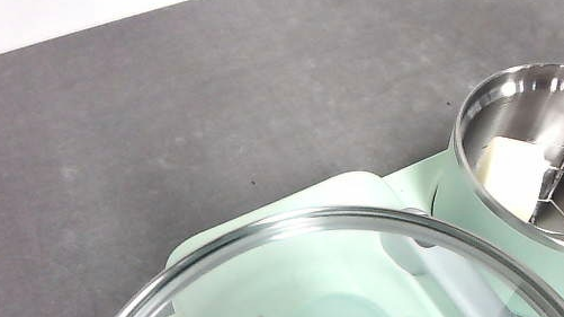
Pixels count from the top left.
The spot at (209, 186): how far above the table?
0.000 m

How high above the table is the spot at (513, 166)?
0.113 m

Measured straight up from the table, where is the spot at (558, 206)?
0.064 m

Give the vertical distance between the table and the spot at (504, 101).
0.127 m

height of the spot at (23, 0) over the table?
0.049 m

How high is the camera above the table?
0.370 m

